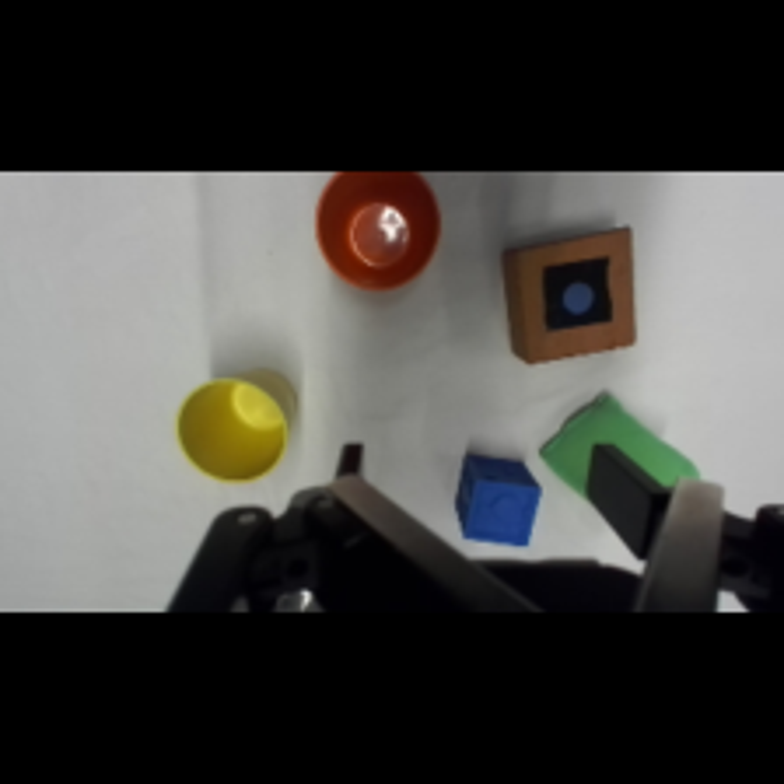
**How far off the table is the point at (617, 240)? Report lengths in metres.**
0.041m

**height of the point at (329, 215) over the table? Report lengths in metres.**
0.028m

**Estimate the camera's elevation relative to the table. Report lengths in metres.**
0.370m

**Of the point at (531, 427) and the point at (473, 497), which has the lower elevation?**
The point at (531, 427)

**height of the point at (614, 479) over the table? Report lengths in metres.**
0.246m

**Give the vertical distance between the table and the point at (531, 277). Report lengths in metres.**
0.038m

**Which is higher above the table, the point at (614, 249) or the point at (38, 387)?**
The point at (614, 249)

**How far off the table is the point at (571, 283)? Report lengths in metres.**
0.038m

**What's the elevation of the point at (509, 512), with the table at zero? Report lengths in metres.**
0.050m

